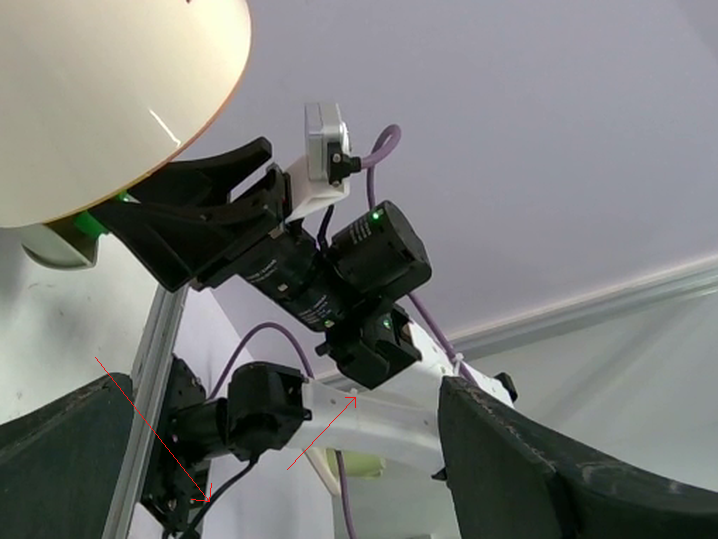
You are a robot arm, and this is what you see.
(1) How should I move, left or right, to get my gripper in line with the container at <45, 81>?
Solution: left
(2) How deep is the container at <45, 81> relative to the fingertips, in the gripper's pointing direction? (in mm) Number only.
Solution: 185
